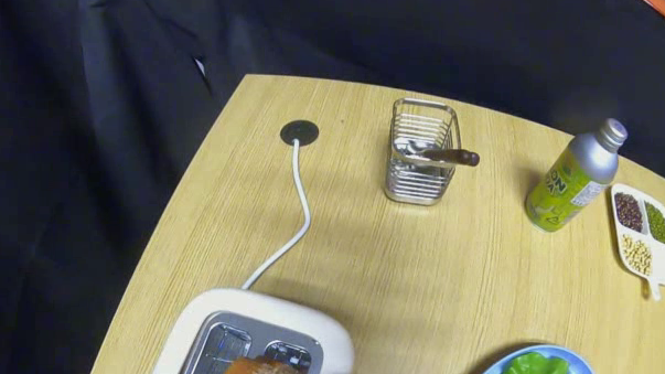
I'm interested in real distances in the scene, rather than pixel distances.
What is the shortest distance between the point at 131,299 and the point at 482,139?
0.557 m

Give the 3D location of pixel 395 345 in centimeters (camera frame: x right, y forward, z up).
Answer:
(7.3, 34.2, -18.4)

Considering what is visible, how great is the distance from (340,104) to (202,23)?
393 millimetres

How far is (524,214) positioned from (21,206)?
0.782 metres

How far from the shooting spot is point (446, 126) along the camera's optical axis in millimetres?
431

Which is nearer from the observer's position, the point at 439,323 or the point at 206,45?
the point at 439,323

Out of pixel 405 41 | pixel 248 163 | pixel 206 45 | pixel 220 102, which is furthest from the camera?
pixel 220 102

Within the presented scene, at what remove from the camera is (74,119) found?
58.3 cm

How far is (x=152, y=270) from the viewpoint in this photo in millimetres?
402

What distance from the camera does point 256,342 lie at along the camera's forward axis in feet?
0.666

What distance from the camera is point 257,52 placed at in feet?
2.576

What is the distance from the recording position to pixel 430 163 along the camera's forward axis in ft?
1.179

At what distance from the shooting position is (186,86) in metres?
0.779

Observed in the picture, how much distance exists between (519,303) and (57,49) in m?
0.872

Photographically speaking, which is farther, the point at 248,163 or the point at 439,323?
the point at 248,163

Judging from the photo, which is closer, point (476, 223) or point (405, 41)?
point (476, 223)

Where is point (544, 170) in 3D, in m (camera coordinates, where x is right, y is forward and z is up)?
(0.325, 0.488, 0.049)

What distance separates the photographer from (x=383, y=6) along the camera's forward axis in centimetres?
54.2

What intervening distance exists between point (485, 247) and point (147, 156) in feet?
2.373

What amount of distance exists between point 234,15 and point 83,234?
2.036 ft

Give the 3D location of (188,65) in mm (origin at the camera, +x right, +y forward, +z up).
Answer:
(-309, 753, 339)

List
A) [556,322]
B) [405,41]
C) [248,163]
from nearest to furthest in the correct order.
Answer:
[556,322], [248,163], [405,41]

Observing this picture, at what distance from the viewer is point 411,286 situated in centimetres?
38.3
